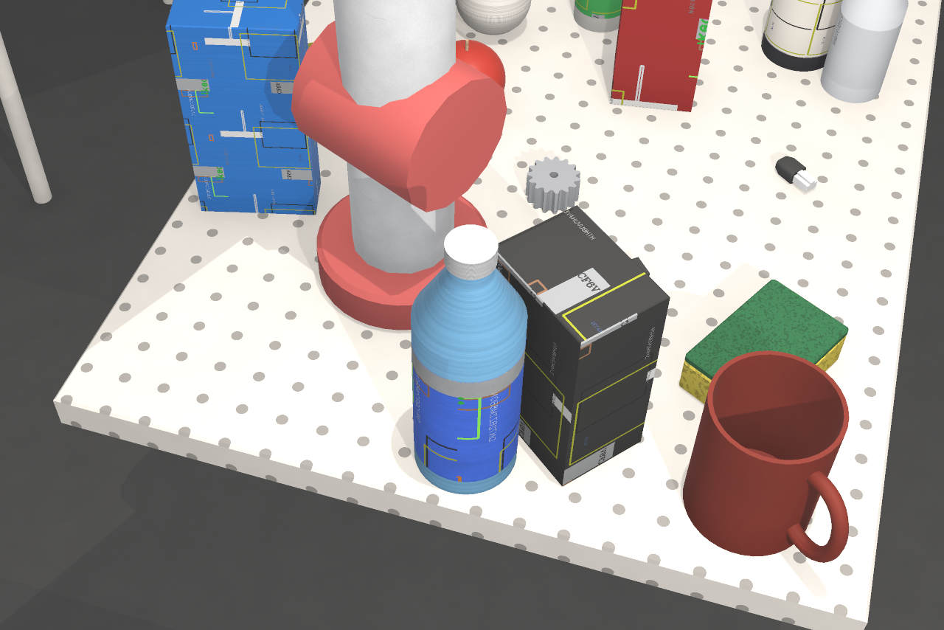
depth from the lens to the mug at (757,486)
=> 77.1 cm
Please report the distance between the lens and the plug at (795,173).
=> 104.0 cm
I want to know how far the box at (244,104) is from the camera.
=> 93.1 cm
